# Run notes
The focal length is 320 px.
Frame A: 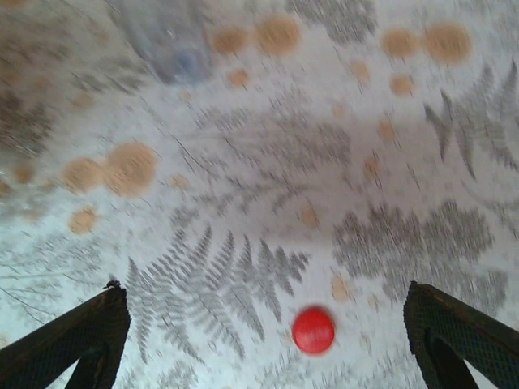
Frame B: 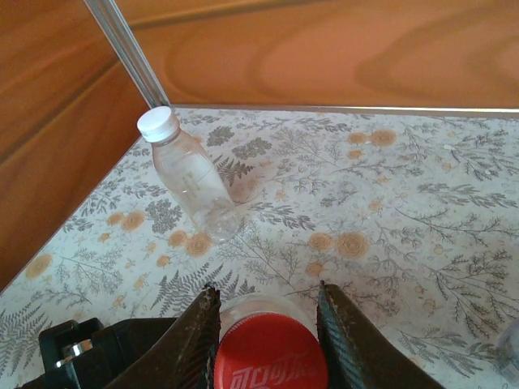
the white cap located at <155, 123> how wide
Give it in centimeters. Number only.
3.9
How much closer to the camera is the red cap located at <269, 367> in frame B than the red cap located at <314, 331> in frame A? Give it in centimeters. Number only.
14.3
